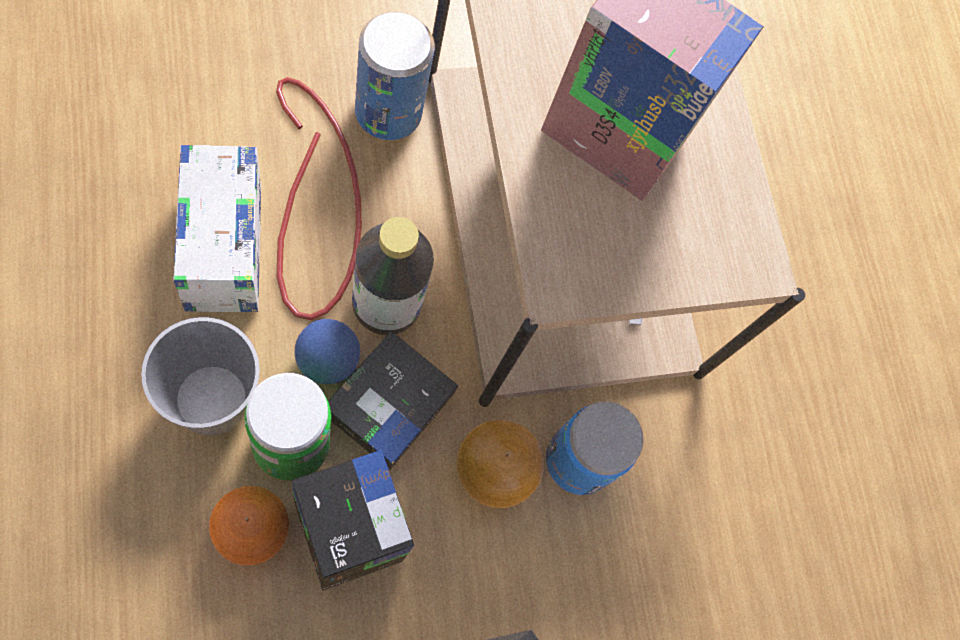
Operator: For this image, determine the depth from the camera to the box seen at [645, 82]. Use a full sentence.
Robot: Looking through the camera, the box seen at [645, 82] is about 66 cm away.
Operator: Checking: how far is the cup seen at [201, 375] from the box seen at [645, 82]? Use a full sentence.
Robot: The cup seen at [201, 375] and the box seen at [645, 82] are 47 cm apart.
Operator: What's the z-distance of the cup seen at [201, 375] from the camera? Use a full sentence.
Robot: From the lens, the cup seen at [201, 375] is about 90 cm away.
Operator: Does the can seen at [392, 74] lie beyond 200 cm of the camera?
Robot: no
